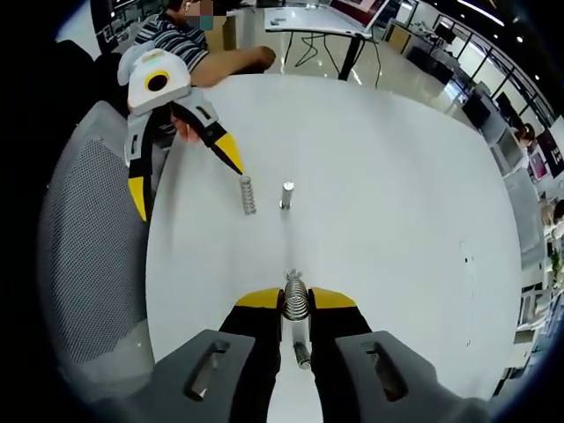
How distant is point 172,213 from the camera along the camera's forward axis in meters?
0.236

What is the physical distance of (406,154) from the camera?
1.061 ft

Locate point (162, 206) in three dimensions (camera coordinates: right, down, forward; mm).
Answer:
(-194, -3, 239)

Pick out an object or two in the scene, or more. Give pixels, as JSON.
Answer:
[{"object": "striped shirt", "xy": [187, 40]}]

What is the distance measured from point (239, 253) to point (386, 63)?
3.229 m

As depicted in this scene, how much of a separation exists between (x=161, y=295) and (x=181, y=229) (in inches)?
3.94

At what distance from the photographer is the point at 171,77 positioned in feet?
0.405

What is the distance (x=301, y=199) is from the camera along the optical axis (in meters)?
0.262

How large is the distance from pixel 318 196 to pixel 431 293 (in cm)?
25.5

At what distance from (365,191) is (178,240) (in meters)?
0.287

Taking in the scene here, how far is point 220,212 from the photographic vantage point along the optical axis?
0.800 feet

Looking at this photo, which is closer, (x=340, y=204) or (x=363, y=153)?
(x=340, y=204)

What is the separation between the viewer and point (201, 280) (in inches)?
8.16

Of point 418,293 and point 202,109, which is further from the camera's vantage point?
point 418,293

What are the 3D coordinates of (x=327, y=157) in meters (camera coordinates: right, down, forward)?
(0.062, -0.085, 0.295)

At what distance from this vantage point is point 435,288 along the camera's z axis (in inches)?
8.84

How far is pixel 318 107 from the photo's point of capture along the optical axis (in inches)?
13.60

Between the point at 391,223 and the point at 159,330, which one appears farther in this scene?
the point at 391,223
